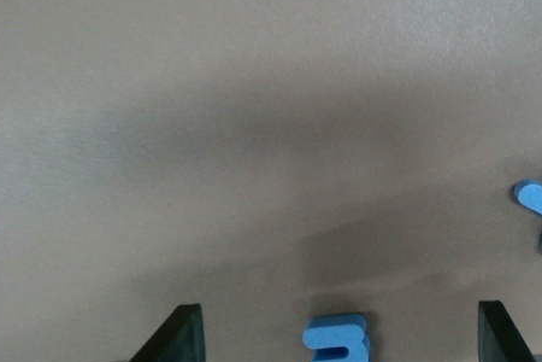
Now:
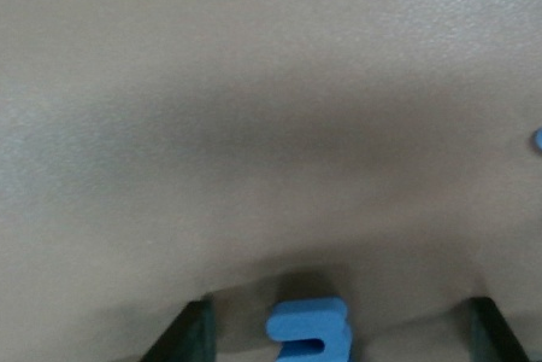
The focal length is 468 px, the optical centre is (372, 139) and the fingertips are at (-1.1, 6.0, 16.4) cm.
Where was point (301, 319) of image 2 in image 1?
[330, 332]
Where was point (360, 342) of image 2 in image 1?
[377, 348]
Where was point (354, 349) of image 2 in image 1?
[372, 354]
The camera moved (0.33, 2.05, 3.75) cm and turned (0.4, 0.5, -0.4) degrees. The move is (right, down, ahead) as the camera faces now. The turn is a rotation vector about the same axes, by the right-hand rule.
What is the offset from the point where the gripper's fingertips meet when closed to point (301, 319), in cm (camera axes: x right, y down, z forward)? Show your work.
In image 1: (330, 332)
Lens distortion: small
Without the rotation = (330, 332) rotated by (-0.4, -0.5, 0.4) degrees = (324, 336)
Shift in x = 324 - 301 = 23 px
Pixels from centre = 324 - 372 = -48 px
Depth = (focal length * move right - pixels from centre * move ahead) / shift = (468 * 0.33 - (-48) * 3.75) / 23 = (154.44 - (-180)) / 23 = 334.44 / 23 = 14.5 cm
Right of the camera = (x - centre x) * depth / focal length = (301 - 372) * 14.5 / 468 = -2.2 cm
Down from the camera = (y - centre y) * depth / focal length = (319 - 139) * 14.5 / 468 = 5.6 cm
Offset = (right, down, depth) - fingertips = (-2.2, 5.6, 14.5) - (-1.1, 6.0, 16.4) = (-1.1, -0.4, -1.9) cm
Between the fingers? yes
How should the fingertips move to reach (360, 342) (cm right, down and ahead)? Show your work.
In image 1: (377, 348)
Lens distortion: small
Without the rotation = (377, 348) rotated by (-0.4, -0.5, 0.4) degrees = (371, 352)
Shift in x = 371 - 360 = 11 px
Pixels from centre = 371 - 372 = -1 px
Depth = (focal length * move right - pixels from centre * move ahead) / shift = (468 * 0.33 - (-1) * 3.75) / 11 = (154.44 - (-3.75)) / 11 = 158.19 / 11 = 14.4 cm
Right of the camera = (x - centre x) * depth / focal length = (360 - 372) * 14.4 / 468 = -0.4 cm
Down from the camera = (y - centre y) * depth / focal length = (342 - 139) * 14.4 / 468 = 6.2 cm
Offset = (right, down, depth) - fingertips = (-0.4, 6.2, 14.4) - (-1.1, 6.0, 16.4) = (0.7, 0.2, -2.0) cm
Between the fingers? yes
